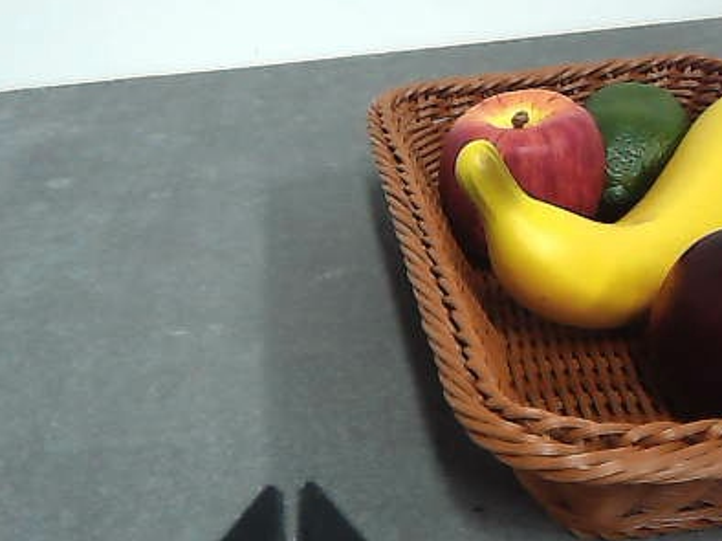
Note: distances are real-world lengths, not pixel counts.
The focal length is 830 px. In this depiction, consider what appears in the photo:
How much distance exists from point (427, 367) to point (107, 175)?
0.29 meters

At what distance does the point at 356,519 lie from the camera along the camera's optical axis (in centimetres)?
27.0

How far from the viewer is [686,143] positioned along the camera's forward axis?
38.1 cm

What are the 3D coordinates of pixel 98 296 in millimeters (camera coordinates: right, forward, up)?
(-129, 399, -12)

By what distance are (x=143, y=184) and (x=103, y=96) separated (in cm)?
19.9

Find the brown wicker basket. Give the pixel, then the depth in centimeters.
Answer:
(554, 420), 21.4 centimeters

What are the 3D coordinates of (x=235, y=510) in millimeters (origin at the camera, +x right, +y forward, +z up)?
(-42, 275, -81)

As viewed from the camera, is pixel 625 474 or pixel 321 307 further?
pixel 321 307

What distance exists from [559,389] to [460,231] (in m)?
0.09

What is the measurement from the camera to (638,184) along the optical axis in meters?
0.38

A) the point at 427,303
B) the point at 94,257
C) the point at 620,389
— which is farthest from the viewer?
the point at 94,257

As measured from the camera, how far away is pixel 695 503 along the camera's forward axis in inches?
9.42

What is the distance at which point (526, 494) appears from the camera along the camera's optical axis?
10.95 inches

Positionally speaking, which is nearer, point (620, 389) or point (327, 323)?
point (620, 389)

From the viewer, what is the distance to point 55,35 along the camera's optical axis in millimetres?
675

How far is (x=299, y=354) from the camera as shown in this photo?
350mm

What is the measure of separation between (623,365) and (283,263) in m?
0.17

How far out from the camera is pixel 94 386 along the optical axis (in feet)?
1.10
